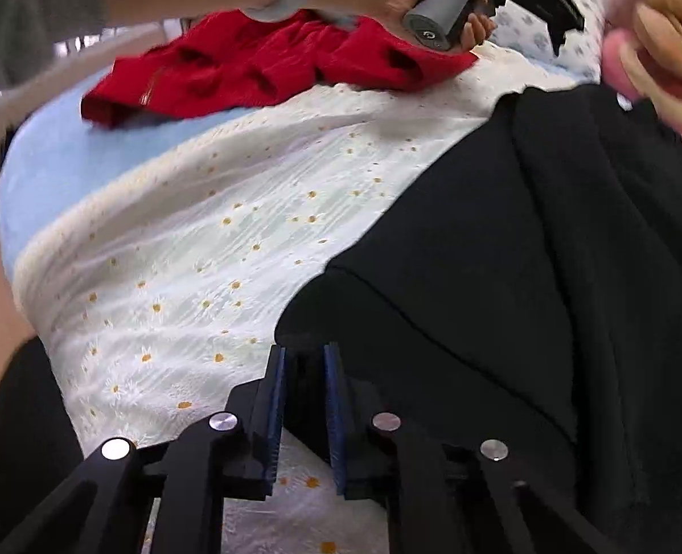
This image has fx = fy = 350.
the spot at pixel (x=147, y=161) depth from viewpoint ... 30.7 centimetres
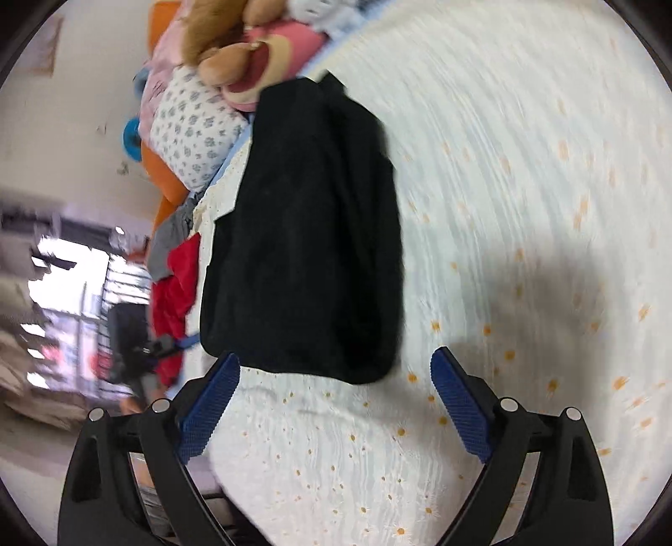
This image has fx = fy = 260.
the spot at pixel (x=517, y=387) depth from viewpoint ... 9.9 centimetres
